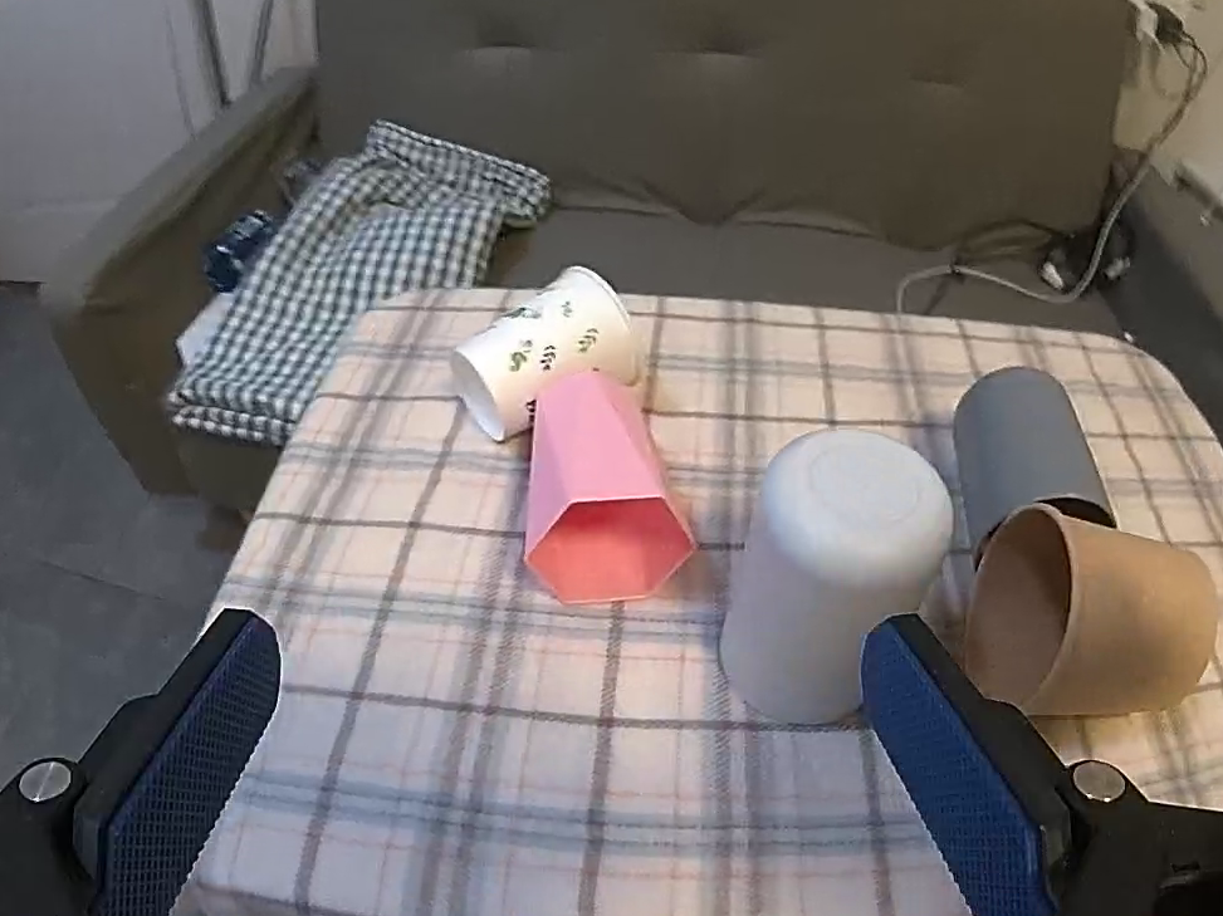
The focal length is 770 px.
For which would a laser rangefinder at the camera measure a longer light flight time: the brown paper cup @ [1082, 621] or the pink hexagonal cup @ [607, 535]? The pink hexagonal cup.
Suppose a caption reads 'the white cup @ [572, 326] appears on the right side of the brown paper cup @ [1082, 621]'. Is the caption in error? Yes.
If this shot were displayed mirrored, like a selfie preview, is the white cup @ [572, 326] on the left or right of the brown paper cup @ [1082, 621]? Right.
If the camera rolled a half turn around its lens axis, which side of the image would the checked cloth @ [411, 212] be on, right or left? Right.
